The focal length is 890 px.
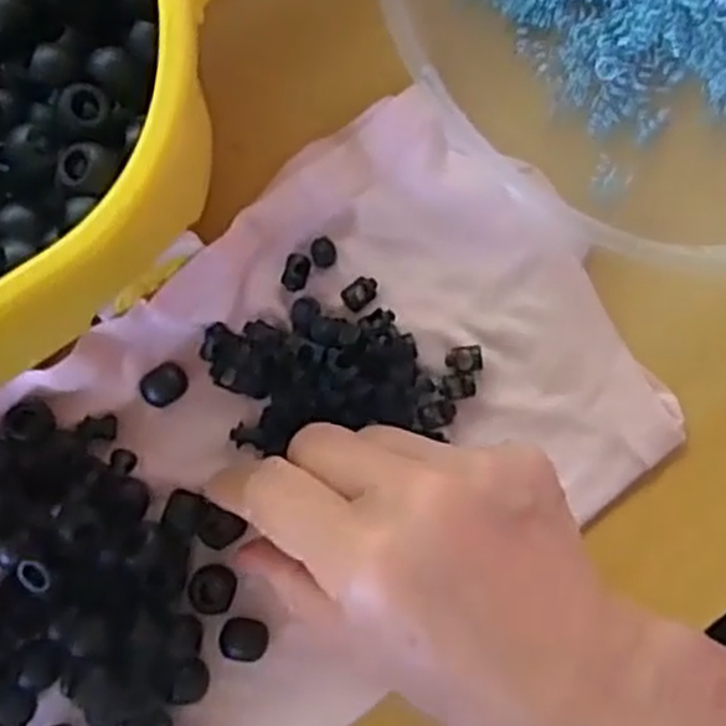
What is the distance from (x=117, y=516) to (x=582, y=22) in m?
0.233

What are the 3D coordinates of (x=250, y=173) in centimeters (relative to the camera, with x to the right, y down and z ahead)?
(-3.8, -6.6, 30.7)

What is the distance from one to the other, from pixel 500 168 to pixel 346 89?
0.221ft

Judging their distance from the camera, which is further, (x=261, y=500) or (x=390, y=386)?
(x=390, y=386)

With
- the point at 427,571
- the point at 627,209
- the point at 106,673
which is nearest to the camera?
the point at 427,571

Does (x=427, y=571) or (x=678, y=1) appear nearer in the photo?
(x=427, y=571)

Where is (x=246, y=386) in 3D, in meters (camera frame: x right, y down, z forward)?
(-0.038, 0.008, 0.300)

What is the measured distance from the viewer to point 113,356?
11.91 inches

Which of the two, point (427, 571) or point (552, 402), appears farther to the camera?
point (552, 402)

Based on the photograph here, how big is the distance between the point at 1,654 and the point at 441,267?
0.620 feet

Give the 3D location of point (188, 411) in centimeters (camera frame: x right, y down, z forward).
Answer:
(-5.9, 1.6, 30.6)

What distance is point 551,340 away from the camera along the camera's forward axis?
0.302 metres

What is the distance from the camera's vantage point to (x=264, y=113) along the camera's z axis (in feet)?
1.025

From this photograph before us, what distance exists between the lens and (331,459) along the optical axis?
0.252 metres

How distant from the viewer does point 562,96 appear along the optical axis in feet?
1.021

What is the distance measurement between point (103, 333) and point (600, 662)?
18.5cm

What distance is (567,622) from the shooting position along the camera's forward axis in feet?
0.757

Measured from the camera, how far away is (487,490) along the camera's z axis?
233 millimetres

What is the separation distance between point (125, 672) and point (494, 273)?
175 mm

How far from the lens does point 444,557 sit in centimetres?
22.3

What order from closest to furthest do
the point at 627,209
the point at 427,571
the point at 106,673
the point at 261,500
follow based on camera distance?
the point at 427,571 < the point at 261,500 < the point at 106,673 < the point at 627,209

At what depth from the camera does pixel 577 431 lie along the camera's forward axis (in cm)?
30.0

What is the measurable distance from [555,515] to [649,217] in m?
0.130
